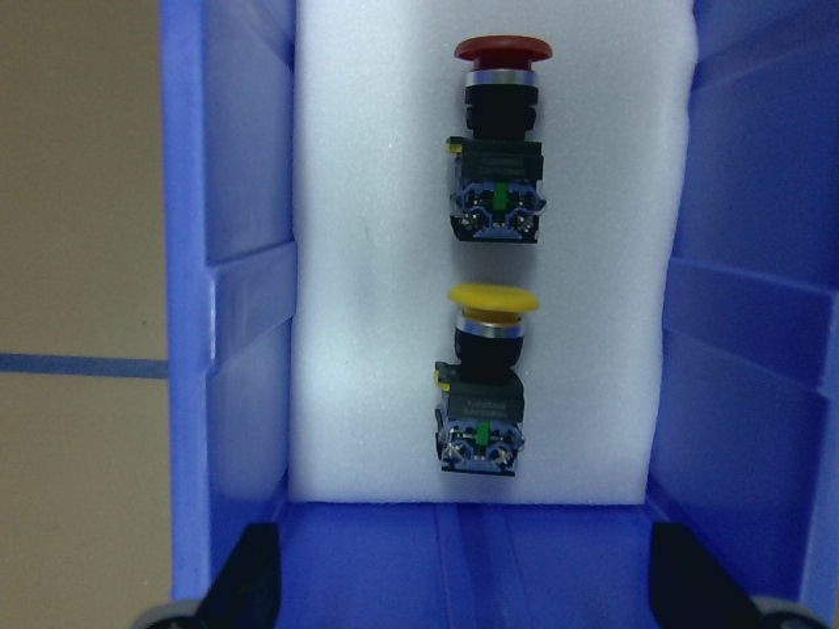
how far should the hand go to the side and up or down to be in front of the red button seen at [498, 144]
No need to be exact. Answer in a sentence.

Move the gripper 2 cm right and 11 cm up.

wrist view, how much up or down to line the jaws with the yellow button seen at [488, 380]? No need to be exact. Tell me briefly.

Approximately 2 cm up.

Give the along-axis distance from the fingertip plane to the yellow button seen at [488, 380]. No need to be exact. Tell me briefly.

Something like 10 cm.

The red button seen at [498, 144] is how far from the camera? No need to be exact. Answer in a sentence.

The depth is 23 cm.

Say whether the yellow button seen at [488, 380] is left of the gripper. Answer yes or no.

No.

